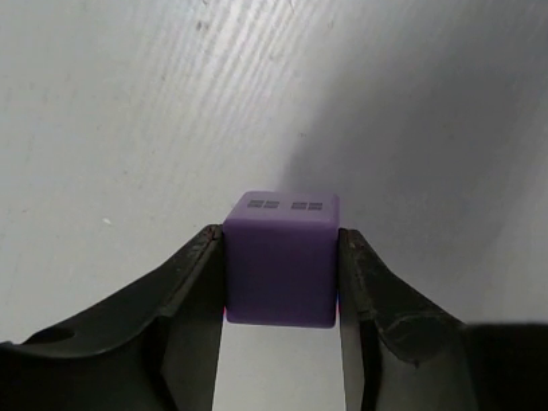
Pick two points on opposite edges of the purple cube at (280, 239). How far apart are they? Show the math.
Real span: about 3.7 cm
Edge pixels: (277, 325), (282, 192)
Apparent span = sqrt((282 - 277)^2 + (325 - 192)^2) = 133 px
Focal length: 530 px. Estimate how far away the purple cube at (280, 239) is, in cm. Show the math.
Distance from the camera = focal length * real span / apparent span = 530 * 3.7 / 133 = 14.7 cm
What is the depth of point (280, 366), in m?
0.234
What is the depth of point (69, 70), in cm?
19.9
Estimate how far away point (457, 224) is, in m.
0.203
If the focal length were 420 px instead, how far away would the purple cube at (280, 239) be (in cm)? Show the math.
Distance from the camera = focal length * real span / apparent span = 420 * 3.7 / 133 = 11.7 cm
